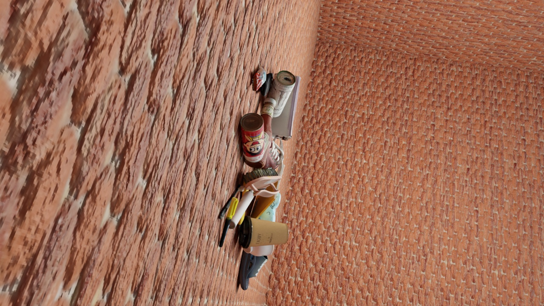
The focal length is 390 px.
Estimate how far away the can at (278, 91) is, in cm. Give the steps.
Opposite edges: (288, 71), (270, 116)
Real size across the view ≈ 14.0 cm
Apparent size = √((288 − 270)² + (116 − 71)²) = 48 px
Depth = focal length × real size / apparent size = 390 × 14.0 / 48 = 113.8 cm
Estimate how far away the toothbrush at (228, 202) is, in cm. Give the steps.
Opposite edges: (241, 185), (219, 218)
Real size across the view ≈ 9.4 cm
Apparent size = √((241 − 219)² + (218 − 185)²) = 40 px
Depth = focal length × real size / apparent size = 390 × 9.4 / 40 = 91.7 cm
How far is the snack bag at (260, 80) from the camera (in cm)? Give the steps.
Opposite edges: (266, 71), (252, 89)
Real size across the view ≈ 5.6 cm
Apparent size = √((266 − 252)² + (89 − 71)²) = 23 px
Depth = focal length × real size / apparent size = 390 × 5.6 / 23 = 95.0 cm
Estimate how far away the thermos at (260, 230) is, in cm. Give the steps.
Opposite edges: (239, 232), (288, 232)
Real size across the view ≈ 14.2 cm
Apparent size = 288 − 239 = 49 px
Depth = focal length × real size / apparent size = 390 × 14.2 / 49 = 113.0 cm
